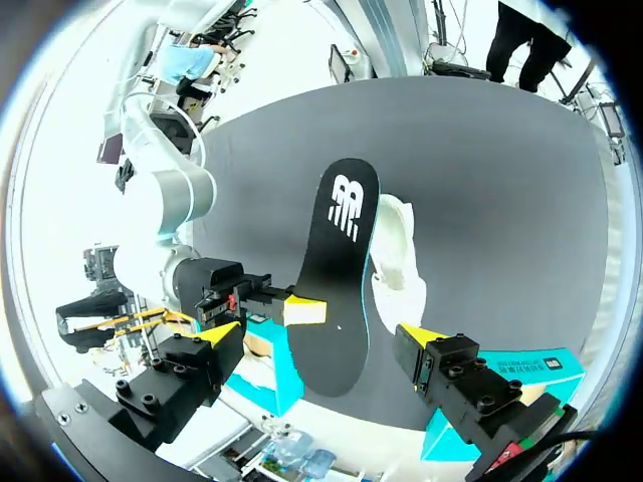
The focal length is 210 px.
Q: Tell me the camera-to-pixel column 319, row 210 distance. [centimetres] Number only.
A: 19.7
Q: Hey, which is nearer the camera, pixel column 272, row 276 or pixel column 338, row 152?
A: pixel column 338, row 152
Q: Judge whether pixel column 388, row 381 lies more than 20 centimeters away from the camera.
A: Yes
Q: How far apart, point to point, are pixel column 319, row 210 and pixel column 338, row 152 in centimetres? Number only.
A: 34.5
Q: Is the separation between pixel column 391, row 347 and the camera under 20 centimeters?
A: No
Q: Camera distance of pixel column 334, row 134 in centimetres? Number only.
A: 47.9
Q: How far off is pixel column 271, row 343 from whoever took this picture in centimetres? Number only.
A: 43.5
